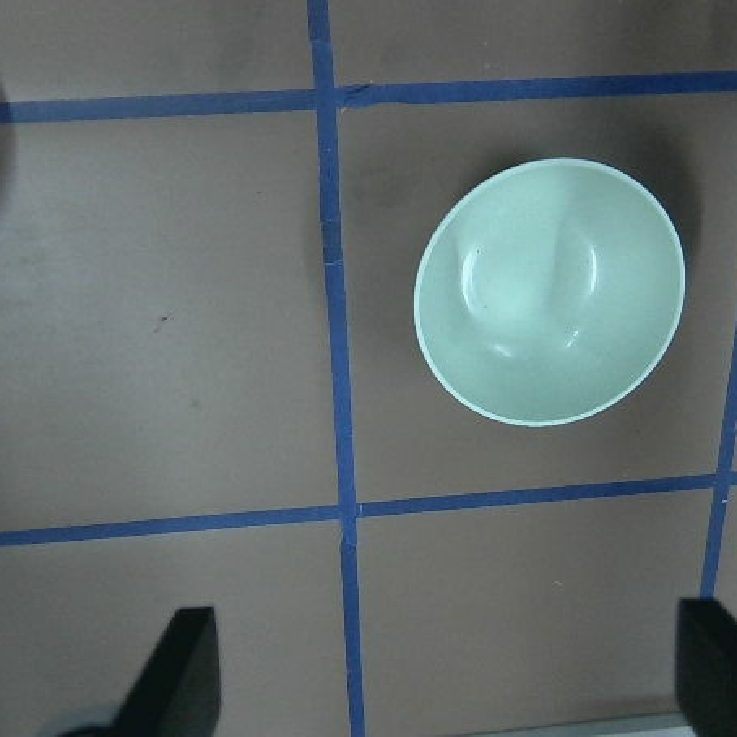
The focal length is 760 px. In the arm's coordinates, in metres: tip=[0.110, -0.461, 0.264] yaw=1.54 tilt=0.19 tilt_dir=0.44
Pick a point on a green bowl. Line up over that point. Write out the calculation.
Green bowl: pixel (551, 281)
Where the gripper would land: (364, 317)
Error right in the picture ≈ 0.102 m
Error up in the picture ≈ 0.018 m
Picture right, in the arm's axes = (cos(yaw), sin(yaw)) = (cos(1.54), sin(1.54)) = (0.031, 1.000)
Picture up, in the arm's axes = (-sin(yaw), cos(yaw)) = (-1.000, 0.031)
Move = error right * picture right + error up * picture up = 0.102 * (0.031, 1.000) + 0.018 * (-1.000, 0.031) = (-0.015, 0.103) m
New position = tip + move = (0.110, -0.461) + (-0.015, 0.103) = (0.095, -0.358) m
Distance to move = sqrt((-0.015)^2 + 0.103^2) = 0.104 m
Already lined up (within 0.02 m)? 0.104 >= 0.02, so no
